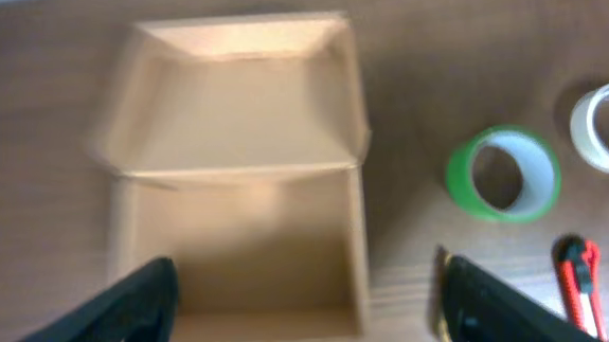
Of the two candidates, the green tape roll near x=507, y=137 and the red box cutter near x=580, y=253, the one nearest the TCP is the green tape roll.
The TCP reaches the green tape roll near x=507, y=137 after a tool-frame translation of 190 mm to the right, 62 mm down and 239 mm forward.
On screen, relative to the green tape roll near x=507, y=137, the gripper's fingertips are lower.
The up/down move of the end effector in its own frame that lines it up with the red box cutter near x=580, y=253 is 171 mm down.
